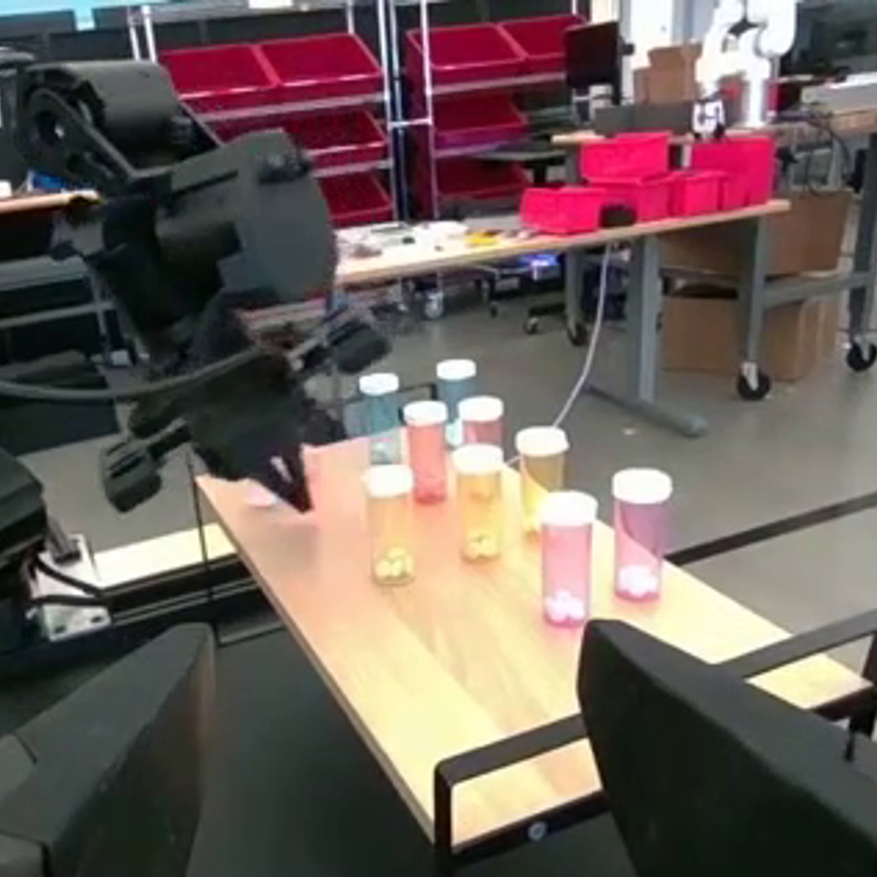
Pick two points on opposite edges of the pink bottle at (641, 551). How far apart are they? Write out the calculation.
Actual size ~ 6.4 cm
Edges: (641, 471), (641, 598)
Apparent size = 598 - 471 = 127 px
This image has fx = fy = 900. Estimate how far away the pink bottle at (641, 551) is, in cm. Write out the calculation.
Distance from the camera = focal length * actual size / apparent size = 900 * 6.4 / 127 = 45.4 cm
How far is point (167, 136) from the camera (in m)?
0.460
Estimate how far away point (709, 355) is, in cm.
350.1
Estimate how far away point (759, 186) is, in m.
2.852
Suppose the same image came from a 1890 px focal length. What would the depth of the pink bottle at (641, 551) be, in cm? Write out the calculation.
Distance from the camera = focal length * actual size / apparent size = 1890 * 6.4 / 127 = 95.2 cm
